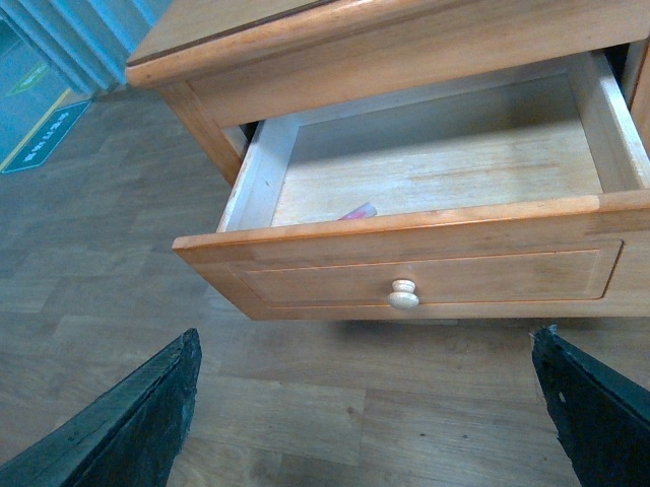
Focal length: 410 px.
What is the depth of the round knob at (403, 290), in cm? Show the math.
Physical span ≈ 2.3 cm
Opposite edges: (403, 279), (403, 308)
Span in the image = 308 - 279 = 29 px
Distance from the camera = focal length × physical span / span in the image = 410 × 2.3 / 29 = 32.5 cm
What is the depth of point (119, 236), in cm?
110.4
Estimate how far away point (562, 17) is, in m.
0.28
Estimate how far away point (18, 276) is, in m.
1.17
